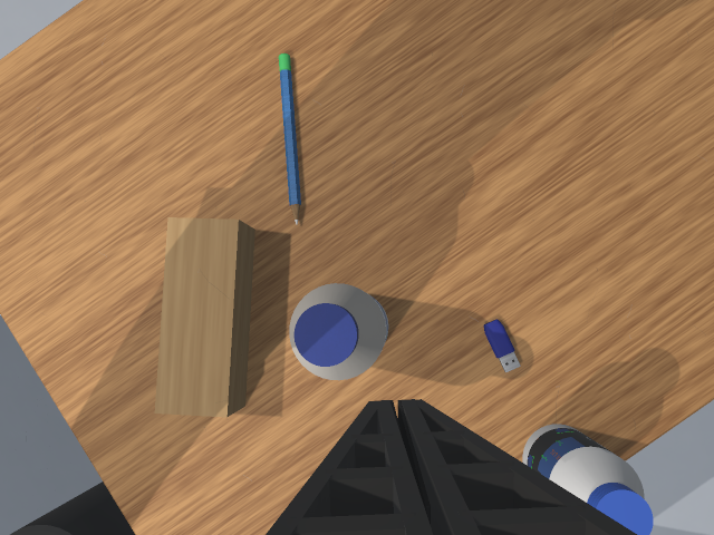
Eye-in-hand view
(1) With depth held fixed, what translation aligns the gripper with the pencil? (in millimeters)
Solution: left 48 mm, then up 80 mm
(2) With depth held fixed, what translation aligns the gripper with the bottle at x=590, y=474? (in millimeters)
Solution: right 132 mm, then down 118 mm
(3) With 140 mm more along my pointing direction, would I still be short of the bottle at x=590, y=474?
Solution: yes
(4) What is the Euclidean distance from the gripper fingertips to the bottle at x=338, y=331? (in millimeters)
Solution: 155 mm
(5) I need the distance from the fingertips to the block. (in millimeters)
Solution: 306 mm
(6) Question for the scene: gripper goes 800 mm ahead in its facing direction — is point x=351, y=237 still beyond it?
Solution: no
